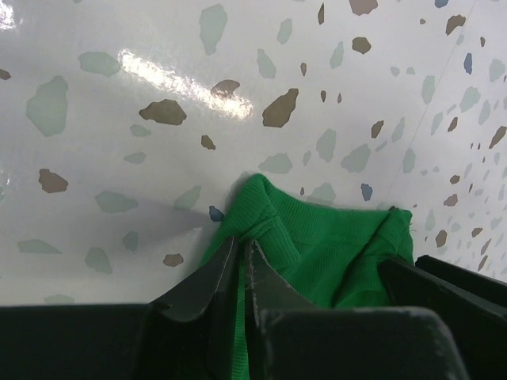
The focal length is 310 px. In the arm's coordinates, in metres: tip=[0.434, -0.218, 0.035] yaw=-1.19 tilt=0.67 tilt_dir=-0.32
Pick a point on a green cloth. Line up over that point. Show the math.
Green cloth: pixel (326, 249)
Going straight down, the gripper lands at: (230, 231)
Error right in the picture ≈ 0.067 m
Error up in the picture ≈ -0.029 m
Picture right, in the arm's axes = (cos(yaw), sin(yaw)) = (cos(-1.19), sin(-1.19)) = (0.372, -0.928)
Picture up, in the arm's axes = (-sin(yaw), cos(yaw)) = (0.928, 0.372)
Move = error right · picture right + error up · picture up = 0.067 · (0.372, -0.928) + (-0.029) · (0.928, 0.372) = (-0.002, -0.073) m
New position = tip + move = (0.434, -0.218) + (-0.002, -0.073) = (0.432, -0.291) m
Distance to move = √((-0.002)² + (-0.073)²) = 0.073 m
Lined up to begin with (within 0.02 m)? 0.073 ≥ 0.02, so no
